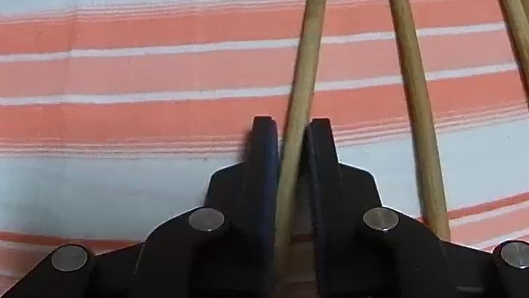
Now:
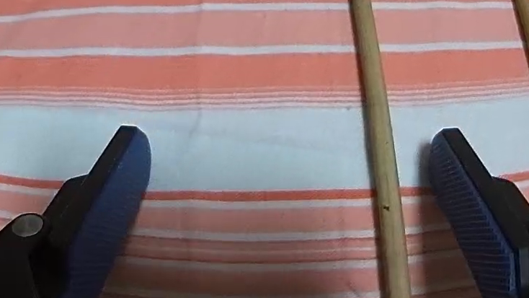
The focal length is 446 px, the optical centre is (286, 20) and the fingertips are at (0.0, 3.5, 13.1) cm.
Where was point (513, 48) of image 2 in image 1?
[390, 84]
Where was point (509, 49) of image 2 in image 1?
[385, 85]
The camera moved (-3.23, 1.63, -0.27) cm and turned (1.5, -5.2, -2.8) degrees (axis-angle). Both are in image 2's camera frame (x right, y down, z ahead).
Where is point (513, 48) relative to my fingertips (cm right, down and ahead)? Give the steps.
Match in image 1: (390, 84)
Lens distortion: too large to triangulate
Depth by eye ~ 13.6 cm
Right of the camera ~ 7.6 cm
Down from the camera ~ 1.0 cm
Offset = (right, down, depth) - fingertips = (7.6, 1.0, 13.6) - (0.0, 3.5, 13.1) = (7.6, -2.5, 0.5) cm
Between the fingers? no
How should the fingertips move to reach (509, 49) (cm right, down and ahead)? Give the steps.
Match in image 1: (385, 85)
Lens distortion: too large to triangulate
Depth by eye ~ 13.6 cm
Right of the camera ~ 7.5 cm
Down from the camera ~ 1.0 cm
Offset = (right, down, depth) - fingertips = (7.5, 1.0, 13.6) - (0.0, 3.5, 13.1) = (7.5, -2.5, 0.5) cm
Between the fingers? no
